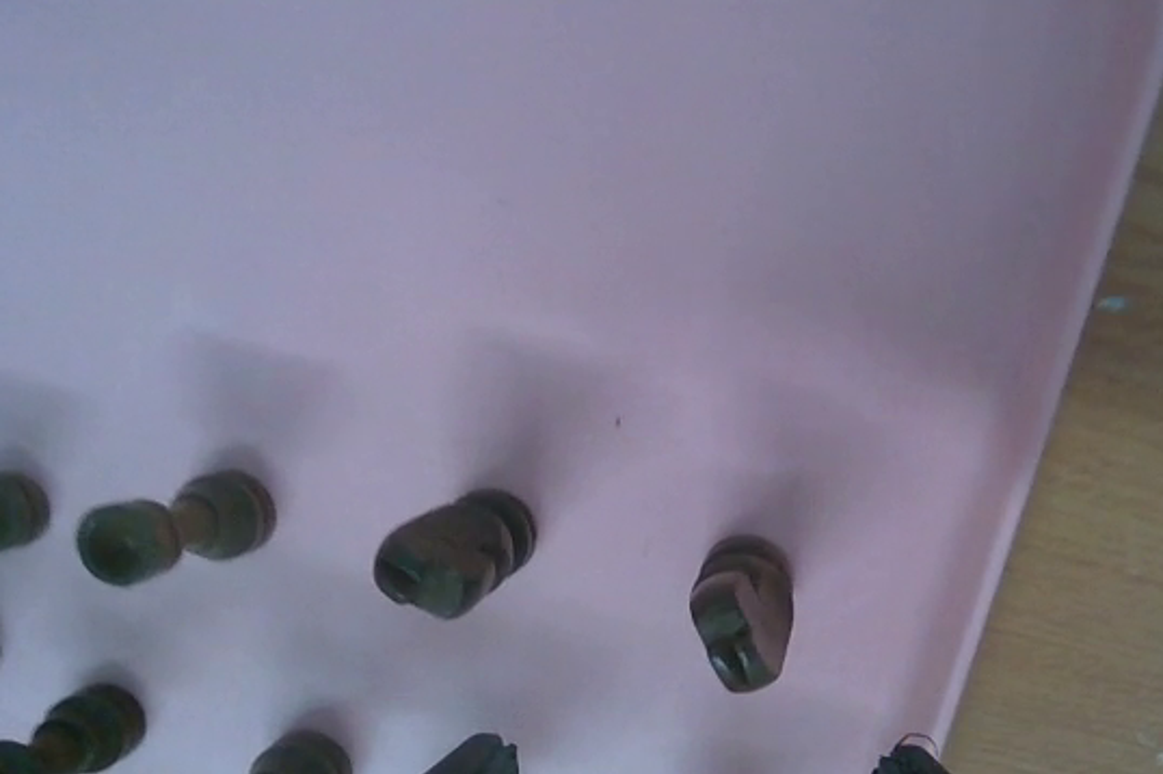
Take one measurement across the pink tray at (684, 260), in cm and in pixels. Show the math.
Actual span ≈ 18.1 cm
Edges: (52, 488), (1027, 488)
Apparent span = 1027 − 52 = 975 px
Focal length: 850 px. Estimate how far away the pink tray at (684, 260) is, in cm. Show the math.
Distance = focal length × actual span ÷ apparent span = 850 × 18.1 ÷ 975 = 15.8 cm
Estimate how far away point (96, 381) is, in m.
0.160
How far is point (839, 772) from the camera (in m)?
0.158
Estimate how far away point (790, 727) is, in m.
0.157
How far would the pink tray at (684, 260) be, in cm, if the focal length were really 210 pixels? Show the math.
Distance = focal length × actual span ÷ apparent span = 210 × 18.1 ÷ 975 = 3.9 cm
